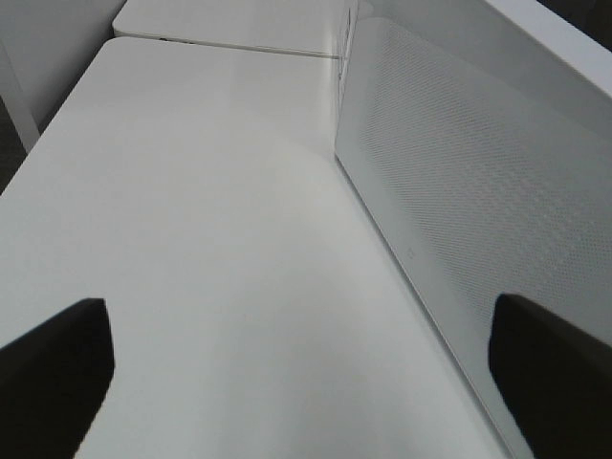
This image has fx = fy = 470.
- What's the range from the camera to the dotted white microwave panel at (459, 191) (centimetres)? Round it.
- ~33 centimetres
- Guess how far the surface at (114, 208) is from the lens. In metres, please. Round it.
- ~0.46 metres
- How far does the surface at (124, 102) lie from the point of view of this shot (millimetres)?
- ~573 millimetres
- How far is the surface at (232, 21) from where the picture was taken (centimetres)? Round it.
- ~72 centimetres
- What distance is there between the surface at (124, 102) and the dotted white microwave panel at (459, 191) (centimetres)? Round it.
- ~42 centimetres
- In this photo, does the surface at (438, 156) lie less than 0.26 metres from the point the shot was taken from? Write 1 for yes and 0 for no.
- 0
